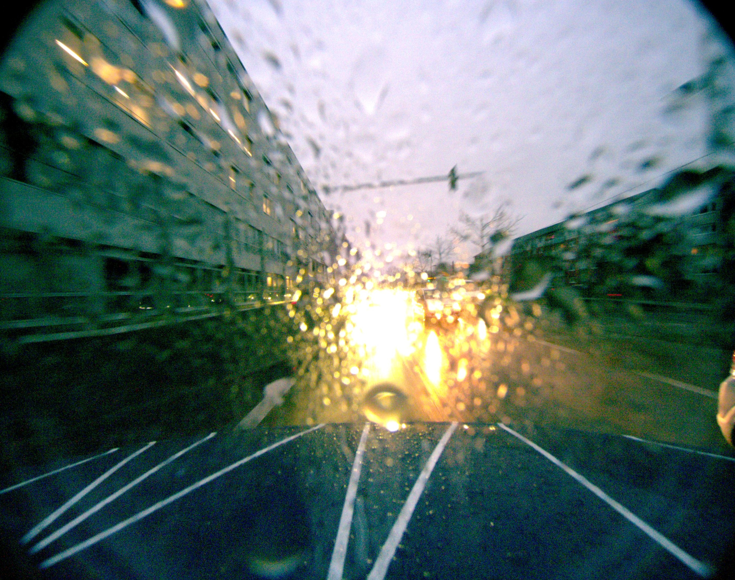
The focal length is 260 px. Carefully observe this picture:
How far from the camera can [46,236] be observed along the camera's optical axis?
24.9 feet

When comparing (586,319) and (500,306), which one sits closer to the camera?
(586,319)

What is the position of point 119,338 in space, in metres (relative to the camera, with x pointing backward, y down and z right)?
(-9.17, 1.63, -8.86)

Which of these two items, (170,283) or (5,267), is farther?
(170,283)

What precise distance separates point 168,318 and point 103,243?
3.93 meters

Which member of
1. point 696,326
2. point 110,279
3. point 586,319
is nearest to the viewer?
point 696,326

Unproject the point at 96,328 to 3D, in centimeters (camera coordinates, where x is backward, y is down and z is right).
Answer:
(-888, 121, -936)

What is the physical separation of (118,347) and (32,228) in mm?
3975

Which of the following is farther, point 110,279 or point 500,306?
point 500,306

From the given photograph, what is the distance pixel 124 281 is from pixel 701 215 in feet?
198

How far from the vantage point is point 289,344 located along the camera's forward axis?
9173 millimetres

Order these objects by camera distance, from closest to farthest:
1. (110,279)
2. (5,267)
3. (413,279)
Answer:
(5,267), (110,279), (413,279)

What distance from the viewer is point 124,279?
39.1ft

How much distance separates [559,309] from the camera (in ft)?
56.6

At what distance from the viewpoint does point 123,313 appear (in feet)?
32.6

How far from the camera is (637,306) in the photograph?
55.8 feet

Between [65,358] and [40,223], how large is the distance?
13.2 ft

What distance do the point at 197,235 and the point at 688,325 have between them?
1940 cm

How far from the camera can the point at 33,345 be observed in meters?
7.94

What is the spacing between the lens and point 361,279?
69696 mm

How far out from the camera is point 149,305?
37.3 feet

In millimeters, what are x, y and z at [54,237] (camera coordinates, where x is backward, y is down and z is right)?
(-7780, -1663, -9470)

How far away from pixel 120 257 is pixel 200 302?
12.9 feet
